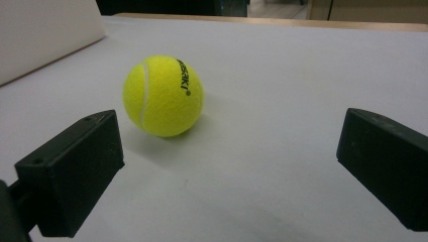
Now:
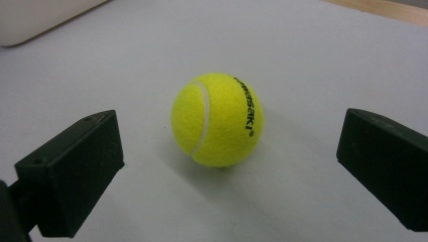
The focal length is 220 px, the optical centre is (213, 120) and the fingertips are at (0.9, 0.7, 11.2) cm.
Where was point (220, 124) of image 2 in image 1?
[157, 84]
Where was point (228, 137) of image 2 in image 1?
[166, 95]
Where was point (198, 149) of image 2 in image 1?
[143, 112]
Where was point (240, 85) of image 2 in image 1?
[176, 59]
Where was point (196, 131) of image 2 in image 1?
[139, 95]
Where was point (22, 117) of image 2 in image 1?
out of view
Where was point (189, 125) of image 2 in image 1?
[133, 92]
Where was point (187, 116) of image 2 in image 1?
[132, 85]
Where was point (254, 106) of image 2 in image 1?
[188, 72]
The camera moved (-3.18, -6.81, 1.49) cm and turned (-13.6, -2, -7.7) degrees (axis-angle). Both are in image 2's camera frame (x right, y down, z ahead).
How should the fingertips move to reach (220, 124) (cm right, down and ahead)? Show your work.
In image 1: (157, 84)
Lens distortion: small
With the camera's turn undone = (157, 84) rotated by (13.6, 2, 7.7) degrees = (171, 20)
Parallax in y = 20 - 124 = -104 px
Pixels from centre = 20 - 120 = -100 px
Depth = (focal length * move down - pixels from centre * move ahead) / parallax = (220 * (-6.81) - (-100) * 1.49) / (-104) = (-1498.2 - (-149)) / (-104) = -1349.2 / (-104) = 13.0 cm
Right of the camera = (x - centre x) * depth / focal length = (220 - 213) * 13.0 / 220 = 0.4 cm
Down from the camera = (y - centre y) * depth / focal length = (124 - 120) * 13.0 / 220 = 0.2 cm
Offset = (right, down, depth) - fingertips = (0.4, 0.2, 13.0) - (0.9, 0.7, 11.2) = (-0.5, -0.5, 1.8) cm
Between the fingers? no
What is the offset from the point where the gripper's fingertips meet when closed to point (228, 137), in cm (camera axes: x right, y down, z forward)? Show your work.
In image 1: (166, 95)
Lens distortion: small
With the camera's turn undone = (166, 95) rotated by (13.6, 2, 7.7) degrees = (179, 34)
Parallax in y = 34 - 137 = -103 px
Pixels from centre = 34 - 120 = -86 px
Depth = (focal length * move down - pixels from centre * move ahead) / parallax = (220 * (-6.81) - (-86) * 1.49) / (-103) = (-1498.2 - (-128.14)) / (-103) = -1370.06 / (-103) = 13.3 cm
Right of the camera = (x - centre x) * depth / focal length = (228 - 213) * 13.3 / 220 = 0.9 cm
Down from the camera = (y - centre y) * depth / focal length = (137 - 120) * 13.3 / 220 = 1.0 cm
Offset = (right, down, depth) - fingertips = (0.9, 1.0, 13.3) - (0.9, 0.7, 11.2) = (0.0, 0.3, 2.1) cm
Between the fingers? no
